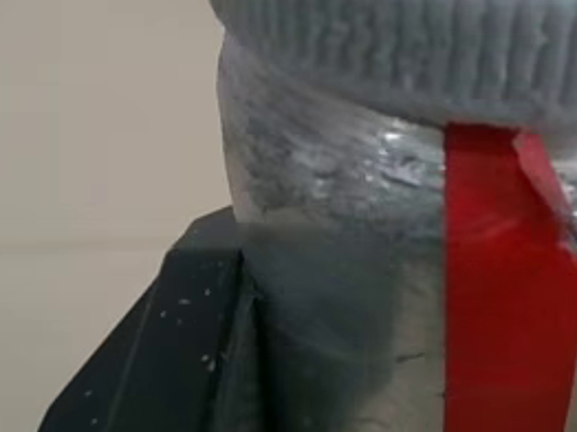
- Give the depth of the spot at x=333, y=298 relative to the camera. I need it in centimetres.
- Around 6.5 centimetres
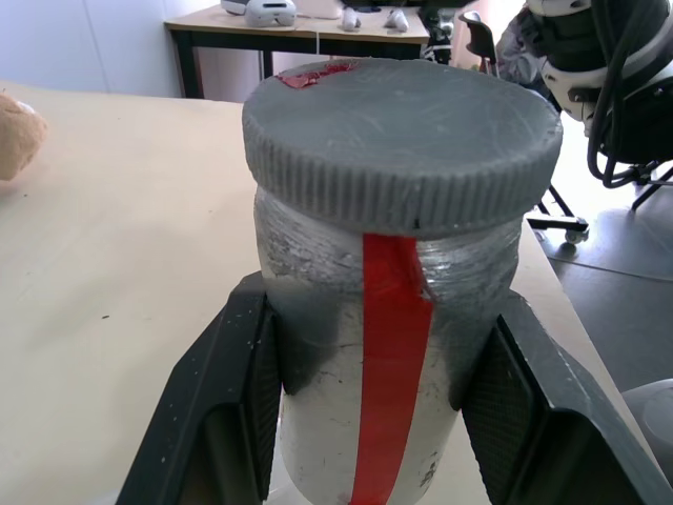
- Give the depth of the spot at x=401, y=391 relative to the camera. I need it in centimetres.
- Around 6.8 centimetres
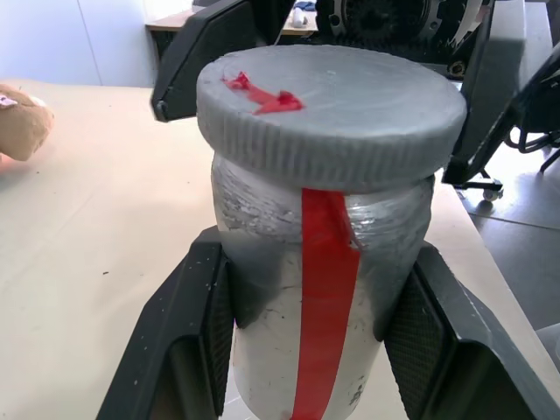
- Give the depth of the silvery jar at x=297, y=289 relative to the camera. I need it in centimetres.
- Around 6.4 centimetres
